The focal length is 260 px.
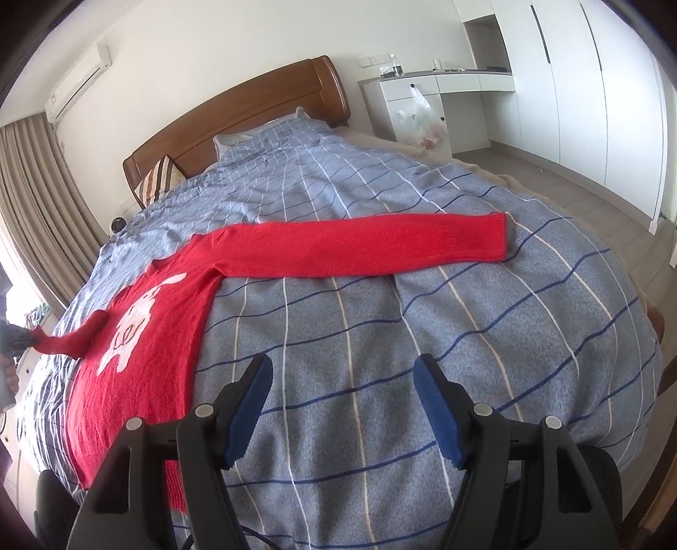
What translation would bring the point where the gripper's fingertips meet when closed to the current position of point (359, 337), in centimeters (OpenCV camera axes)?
(1.1, -0.3, 5.4)

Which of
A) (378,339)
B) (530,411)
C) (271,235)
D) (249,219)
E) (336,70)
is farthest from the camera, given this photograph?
(336,70)

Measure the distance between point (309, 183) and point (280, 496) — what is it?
48.4 centimetres

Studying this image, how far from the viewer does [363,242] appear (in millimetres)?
260

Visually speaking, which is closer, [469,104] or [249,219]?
[249,219]

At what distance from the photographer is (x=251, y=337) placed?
0.21 metres

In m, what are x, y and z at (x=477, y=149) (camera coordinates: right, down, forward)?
(1.273, -1.321, 1.956)

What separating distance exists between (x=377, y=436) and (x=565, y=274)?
0.17 metres

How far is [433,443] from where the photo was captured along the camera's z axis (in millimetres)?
121

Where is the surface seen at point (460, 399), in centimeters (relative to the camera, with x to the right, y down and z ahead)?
(4.1, 3.8, 7.8)

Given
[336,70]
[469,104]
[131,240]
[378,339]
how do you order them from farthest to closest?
[469,104], [336,70], [131,240], [378,339]

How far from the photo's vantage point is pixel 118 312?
372 millimetres

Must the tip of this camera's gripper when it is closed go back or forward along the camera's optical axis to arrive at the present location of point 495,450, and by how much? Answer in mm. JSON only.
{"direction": "back", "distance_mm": 77}

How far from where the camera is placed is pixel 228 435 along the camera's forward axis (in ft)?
0.21

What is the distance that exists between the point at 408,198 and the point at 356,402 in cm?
24.8

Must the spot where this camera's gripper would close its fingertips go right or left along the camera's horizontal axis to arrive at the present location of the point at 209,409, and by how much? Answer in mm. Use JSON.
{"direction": "left", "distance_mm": 44}

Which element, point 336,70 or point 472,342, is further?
point 336,70

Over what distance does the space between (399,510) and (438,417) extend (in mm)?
80

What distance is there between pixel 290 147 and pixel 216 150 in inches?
29.50

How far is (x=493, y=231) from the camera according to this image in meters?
0.20

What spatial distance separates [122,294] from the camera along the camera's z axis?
0.43 m

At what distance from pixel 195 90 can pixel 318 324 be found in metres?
2.10

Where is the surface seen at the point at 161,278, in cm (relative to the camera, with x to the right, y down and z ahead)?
(-33.2, -2.2, 39.8)

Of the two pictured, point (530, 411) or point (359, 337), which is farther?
point (359, 337)

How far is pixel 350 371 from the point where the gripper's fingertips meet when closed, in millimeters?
38

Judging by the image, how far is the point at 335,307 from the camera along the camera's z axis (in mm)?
216

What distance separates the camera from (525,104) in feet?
3.94
